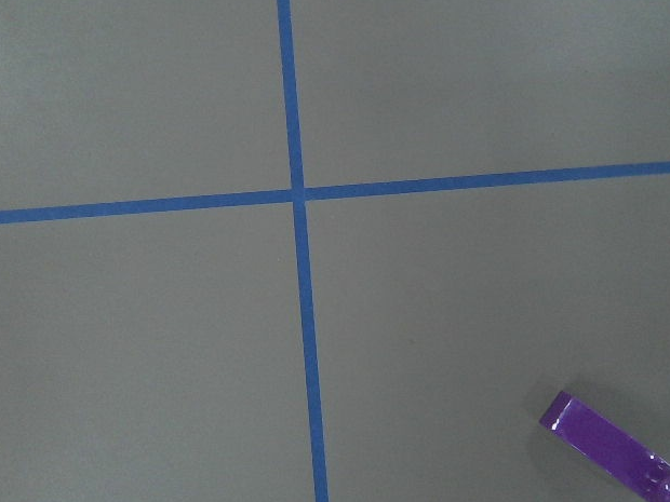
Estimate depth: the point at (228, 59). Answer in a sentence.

From where the picture was taken, the point at (228, 59) is about 39.5 centimeters away.

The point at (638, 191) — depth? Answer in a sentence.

The camera is separated from the point at (638, 191) by 39.5 centimeters.

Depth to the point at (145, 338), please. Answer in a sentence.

Relative to the camera, the point at (145, 338) sits at a depth of 38.4 centimeters.

